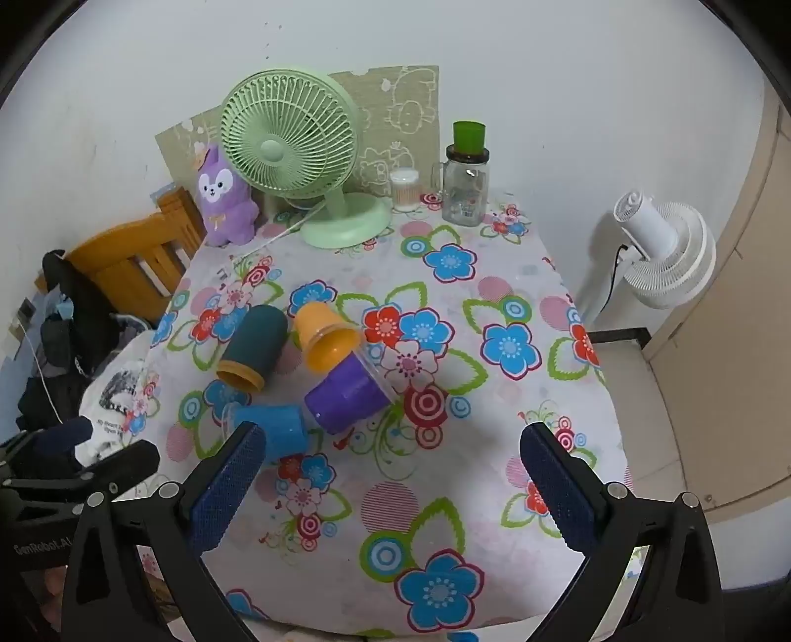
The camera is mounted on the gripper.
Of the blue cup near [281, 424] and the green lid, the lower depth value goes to the blue cup.
